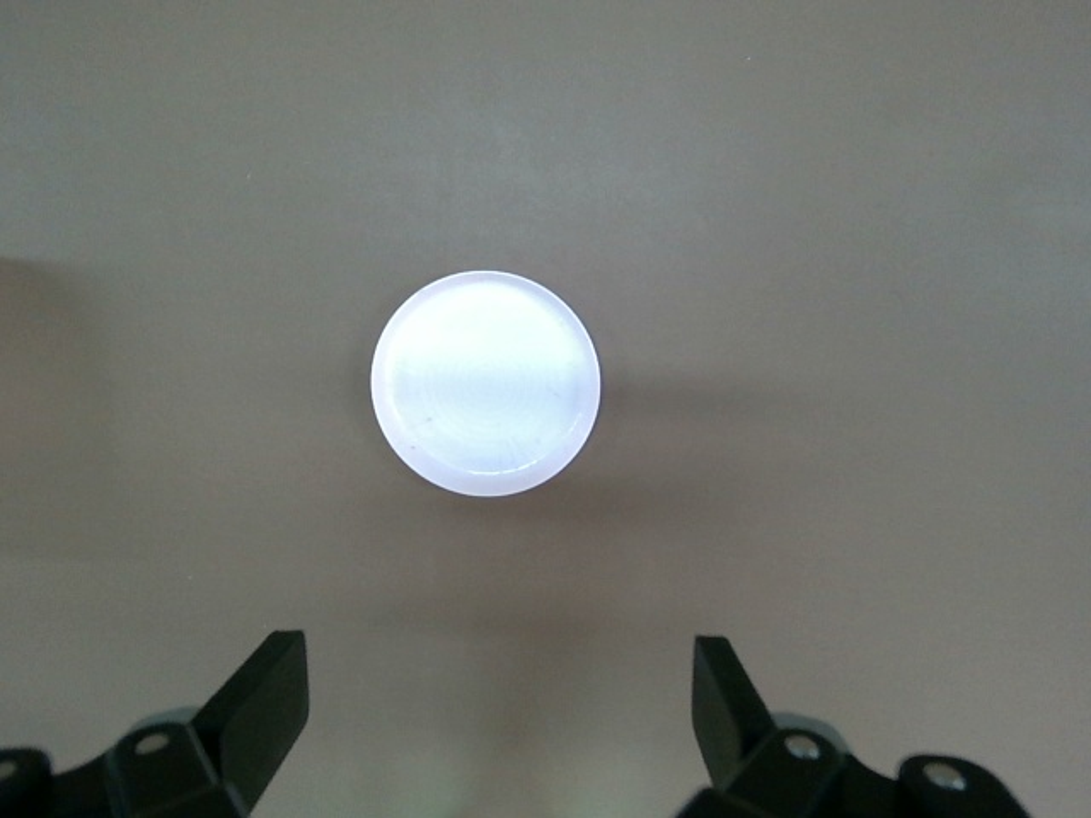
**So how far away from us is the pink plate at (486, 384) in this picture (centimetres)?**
54.5 centimetres

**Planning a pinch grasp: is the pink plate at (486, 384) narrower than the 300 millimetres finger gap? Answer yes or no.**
Yes

